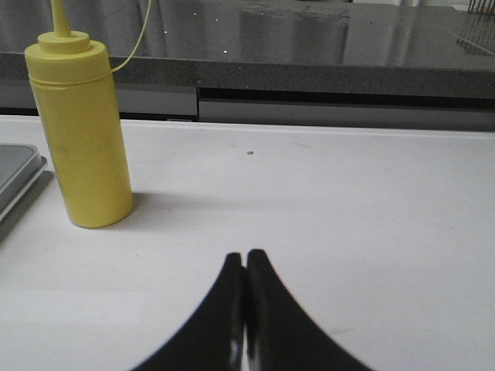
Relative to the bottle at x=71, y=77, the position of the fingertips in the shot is lower.
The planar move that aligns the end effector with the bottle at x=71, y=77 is 13 cm left and 4 cm up.
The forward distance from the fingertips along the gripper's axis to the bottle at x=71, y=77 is 20 cm.
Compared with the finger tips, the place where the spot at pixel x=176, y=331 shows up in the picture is lower.
